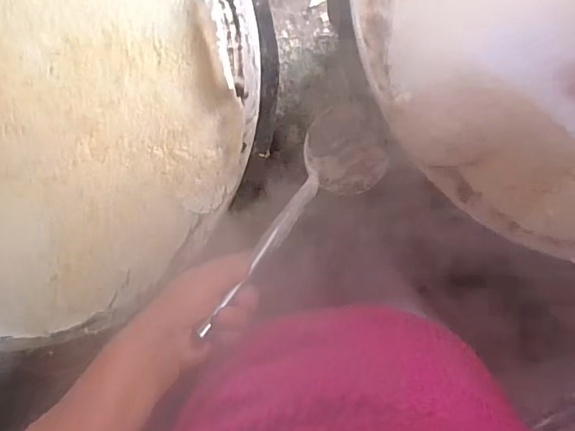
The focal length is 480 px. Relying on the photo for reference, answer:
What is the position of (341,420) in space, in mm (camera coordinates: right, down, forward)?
(32, 121, 281)

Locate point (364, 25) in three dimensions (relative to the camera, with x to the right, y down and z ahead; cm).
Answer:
(8.1, -20.2, 50.5)

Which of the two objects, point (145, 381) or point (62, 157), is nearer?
point (145, 381)

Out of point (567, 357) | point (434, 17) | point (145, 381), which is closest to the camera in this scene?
point (145, 381)

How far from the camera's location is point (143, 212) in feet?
1.773

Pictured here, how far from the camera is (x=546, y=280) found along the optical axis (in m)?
1.011

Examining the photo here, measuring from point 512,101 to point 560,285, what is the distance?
26.15 inches

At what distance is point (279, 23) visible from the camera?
1.222m

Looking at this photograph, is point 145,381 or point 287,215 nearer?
point 145,381

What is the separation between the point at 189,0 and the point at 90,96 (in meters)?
0.151

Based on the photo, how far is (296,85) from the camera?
1.062m

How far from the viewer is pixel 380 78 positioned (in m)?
0.509

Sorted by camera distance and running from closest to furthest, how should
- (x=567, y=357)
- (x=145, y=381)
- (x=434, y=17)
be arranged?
(x=145, y=381) → (x=434, y=17) → (x=567, y=357)

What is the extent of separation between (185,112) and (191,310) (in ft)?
0.765

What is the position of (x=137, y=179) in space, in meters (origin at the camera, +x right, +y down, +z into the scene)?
(-0.168, -0.040, 0.538)

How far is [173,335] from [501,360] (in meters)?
0.899

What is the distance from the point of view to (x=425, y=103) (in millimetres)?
500

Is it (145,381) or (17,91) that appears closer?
(145,381)

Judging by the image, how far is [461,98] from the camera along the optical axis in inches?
19.34

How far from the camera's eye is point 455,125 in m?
0.497

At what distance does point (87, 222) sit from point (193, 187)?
5.05 inches

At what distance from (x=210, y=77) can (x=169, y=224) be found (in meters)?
0.169

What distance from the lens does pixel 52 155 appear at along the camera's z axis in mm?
532
